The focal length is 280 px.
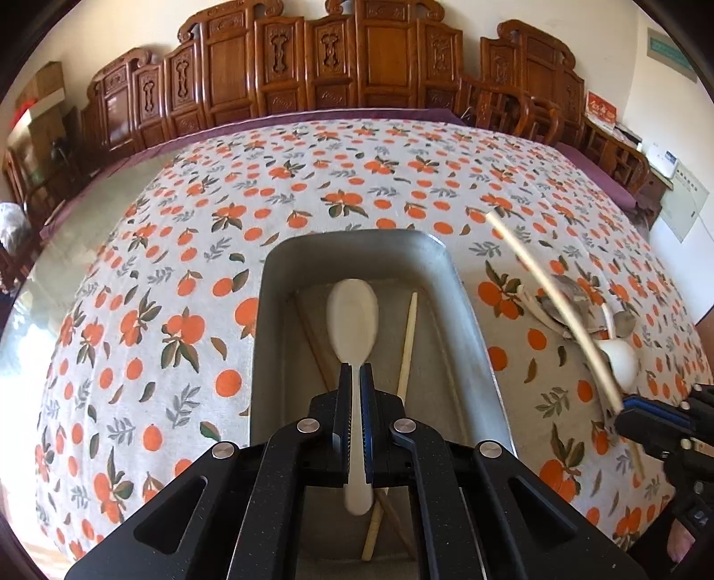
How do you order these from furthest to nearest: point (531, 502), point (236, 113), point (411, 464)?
1. point (236, 113)
2. point (411, 464)
3. point (531, 502)

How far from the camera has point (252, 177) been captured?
13.87 inches

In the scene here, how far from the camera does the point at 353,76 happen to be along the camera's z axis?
0.880 metres

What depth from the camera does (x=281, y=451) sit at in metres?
0.068

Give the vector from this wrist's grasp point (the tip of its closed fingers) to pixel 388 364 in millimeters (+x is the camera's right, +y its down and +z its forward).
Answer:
(22, 7, 55)

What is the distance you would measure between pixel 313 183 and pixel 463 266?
8.59 inches

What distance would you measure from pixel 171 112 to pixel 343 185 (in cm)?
129.4

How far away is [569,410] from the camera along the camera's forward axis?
15.7 cm

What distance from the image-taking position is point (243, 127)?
2.842 feet

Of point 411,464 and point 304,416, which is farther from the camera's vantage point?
point 304,416

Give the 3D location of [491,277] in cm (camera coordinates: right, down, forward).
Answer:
(12.7, -2.5, 23.6)

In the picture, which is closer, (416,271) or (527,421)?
(527,421)

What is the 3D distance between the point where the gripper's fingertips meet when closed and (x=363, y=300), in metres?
0.072

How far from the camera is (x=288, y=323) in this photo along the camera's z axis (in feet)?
0.657

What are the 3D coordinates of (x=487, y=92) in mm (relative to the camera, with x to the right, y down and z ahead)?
(478, -768, 691)

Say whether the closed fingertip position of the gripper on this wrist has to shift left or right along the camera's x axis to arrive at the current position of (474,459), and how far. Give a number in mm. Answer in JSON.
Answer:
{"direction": "right", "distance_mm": 34}

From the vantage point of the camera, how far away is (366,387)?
0.101 metres

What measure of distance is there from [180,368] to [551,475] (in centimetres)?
29.1

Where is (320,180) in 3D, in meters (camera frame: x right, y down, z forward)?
(-0.048, -0.162, 0.336)

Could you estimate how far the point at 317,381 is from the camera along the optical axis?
17.8 centimetres

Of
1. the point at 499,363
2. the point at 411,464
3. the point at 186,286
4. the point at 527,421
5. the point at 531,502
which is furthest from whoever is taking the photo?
the point at 186,286

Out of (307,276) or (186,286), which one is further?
(186,286)

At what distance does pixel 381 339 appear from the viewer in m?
0.196

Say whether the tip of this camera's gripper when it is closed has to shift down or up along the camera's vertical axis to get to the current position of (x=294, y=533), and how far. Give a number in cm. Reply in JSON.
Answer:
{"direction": "down", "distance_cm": 1.7}

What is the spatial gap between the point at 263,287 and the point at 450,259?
120 mm

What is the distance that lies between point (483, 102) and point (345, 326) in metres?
1.070

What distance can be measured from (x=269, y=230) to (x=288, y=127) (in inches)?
15.12
